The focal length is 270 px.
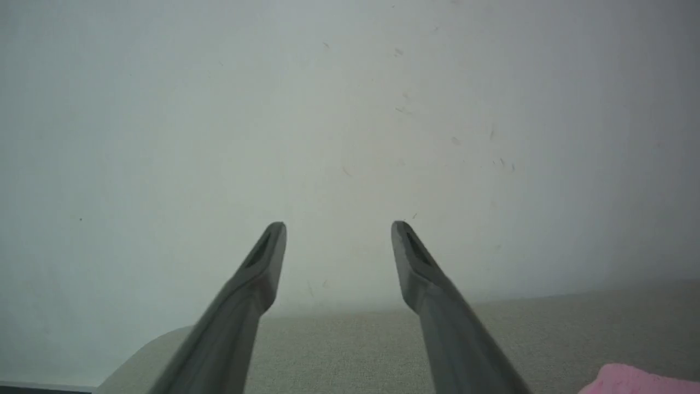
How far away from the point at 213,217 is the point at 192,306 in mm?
248

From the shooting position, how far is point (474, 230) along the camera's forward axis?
0.512m

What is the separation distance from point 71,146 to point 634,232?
46.10 inches

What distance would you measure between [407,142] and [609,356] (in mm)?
385

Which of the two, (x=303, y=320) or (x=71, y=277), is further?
(x=71, y=277)

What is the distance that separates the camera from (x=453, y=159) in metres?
0.483

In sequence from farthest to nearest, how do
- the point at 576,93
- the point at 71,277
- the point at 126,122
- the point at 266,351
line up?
1. the point at 71,277
2. the point at 126,122
3. the point at 576,93
4. the point at 266,351

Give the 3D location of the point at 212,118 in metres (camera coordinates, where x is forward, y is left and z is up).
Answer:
(0.518, 0.264, 0.139)

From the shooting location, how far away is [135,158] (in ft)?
1.835

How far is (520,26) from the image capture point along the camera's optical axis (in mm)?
420

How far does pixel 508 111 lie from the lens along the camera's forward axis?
45.3 centimetres

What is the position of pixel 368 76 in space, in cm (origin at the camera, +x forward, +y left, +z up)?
(46.6, -3.6, 19.7)

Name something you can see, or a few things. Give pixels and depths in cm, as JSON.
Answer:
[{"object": "garment", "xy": [634, 381], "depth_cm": 20.4}]

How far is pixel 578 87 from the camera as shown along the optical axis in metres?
0.430

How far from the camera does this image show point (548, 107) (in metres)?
0.443

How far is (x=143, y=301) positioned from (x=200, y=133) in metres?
0.464

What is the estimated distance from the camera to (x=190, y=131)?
0.530 metres

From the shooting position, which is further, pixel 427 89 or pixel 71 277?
pixel 71 277
